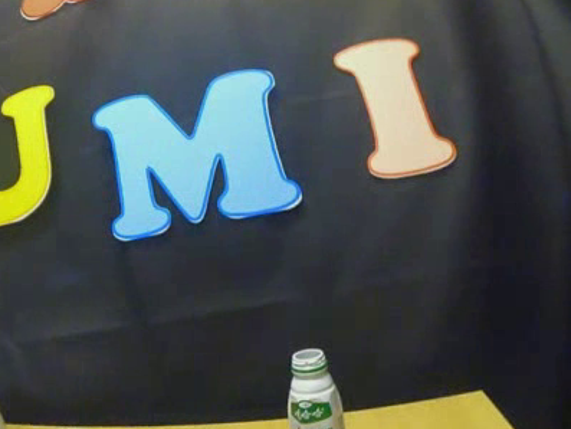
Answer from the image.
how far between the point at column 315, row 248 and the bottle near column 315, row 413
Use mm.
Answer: The distance is about 401 millimetres.
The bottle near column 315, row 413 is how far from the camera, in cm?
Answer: 44.5 centimetres, roughly.
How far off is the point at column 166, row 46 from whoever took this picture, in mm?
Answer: The camera is 845 millimetres from the point at column 166, row 46.
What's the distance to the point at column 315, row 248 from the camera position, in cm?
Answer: Maybe 80.9 centimetres.
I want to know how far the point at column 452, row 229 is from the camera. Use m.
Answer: It's about 0.793 metres away.
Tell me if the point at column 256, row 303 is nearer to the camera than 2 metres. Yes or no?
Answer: yes
